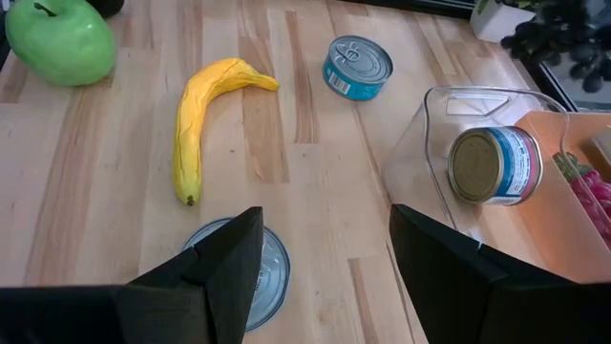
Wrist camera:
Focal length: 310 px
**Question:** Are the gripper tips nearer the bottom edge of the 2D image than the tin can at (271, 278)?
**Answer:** no

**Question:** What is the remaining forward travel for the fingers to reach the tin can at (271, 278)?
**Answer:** 9.6 centimeters

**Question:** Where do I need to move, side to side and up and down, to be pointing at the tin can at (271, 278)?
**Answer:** 3.5 centimeters to the left, 10.4 centimeters down

